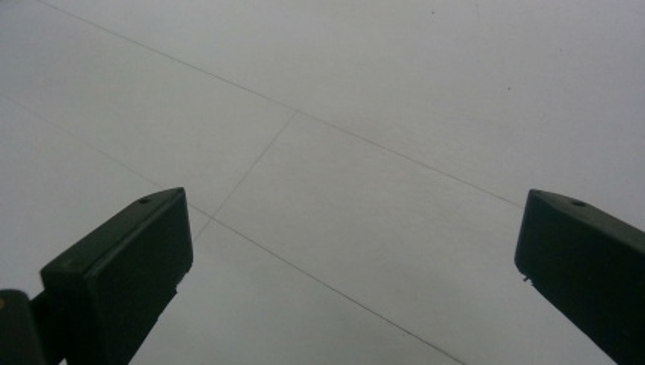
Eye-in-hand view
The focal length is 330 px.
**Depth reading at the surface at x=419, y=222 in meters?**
Approx. 0.186 m

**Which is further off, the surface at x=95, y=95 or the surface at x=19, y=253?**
The surface at x=95, y=95

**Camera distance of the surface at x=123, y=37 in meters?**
Approx. 0.278 m

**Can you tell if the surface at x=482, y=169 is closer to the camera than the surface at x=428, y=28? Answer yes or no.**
Yes

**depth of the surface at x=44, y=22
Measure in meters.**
Approx. 0.292 m

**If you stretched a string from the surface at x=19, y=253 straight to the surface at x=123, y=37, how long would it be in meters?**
Approx. 0.187 m

